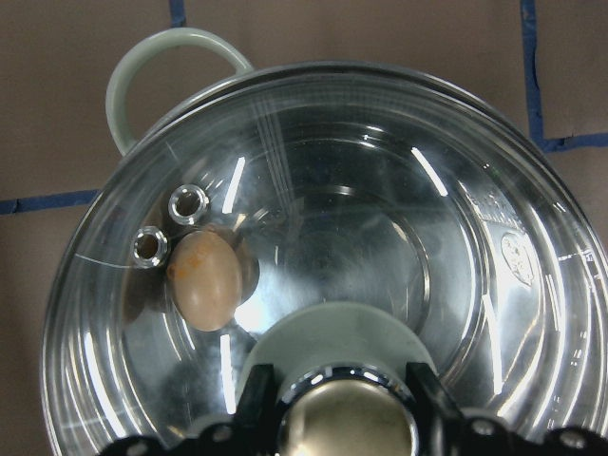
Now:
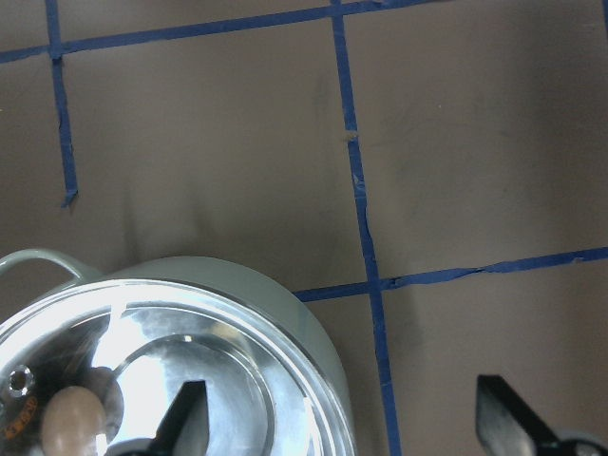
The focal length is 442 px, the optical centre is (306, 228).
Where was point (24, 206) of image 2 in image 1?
[120, 37]
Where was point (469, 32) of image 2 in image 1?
out of view
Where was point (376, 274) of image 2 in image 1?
[541, 132]
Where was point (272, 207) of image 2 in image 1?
[420, 46]
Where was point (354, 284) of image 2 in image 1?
hidden
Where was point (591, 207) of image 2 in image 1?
out of view
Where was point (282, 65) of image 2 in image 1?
out of view
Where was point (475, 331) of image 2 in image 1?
out of view
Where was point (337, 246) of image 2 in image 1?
[497, 97]
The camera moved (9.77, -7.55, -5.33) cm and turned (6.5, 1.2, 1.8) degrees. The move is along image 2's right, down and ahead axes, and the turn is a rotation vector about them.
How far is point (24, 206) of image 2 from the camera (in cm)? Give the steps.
In image 1: (120, 37)
Lens distortion: small
Corrected for the turn = (120, 37) rotated by (-6.5, -1.2, -1.8) degrees = (112, 98)
Parallax in y = 98 − 206 = -108 px
Pixels from centre = 98 − 228 = -130 px
Depth = (focal length × move down − pixels from centre × move ahead) ÷ parallax = (442 × (-7.55) − (-130) × (-5.33)) ÷ (-108) = (-3337.1 − 692.9) ÷ (-108) = -4030 ÷ (-108) = 37.3 cm
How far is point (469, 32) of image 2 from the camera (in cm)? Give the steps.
In image 1: out of view, so can't triangulate
Estimated depth ≈ 37.5 cm
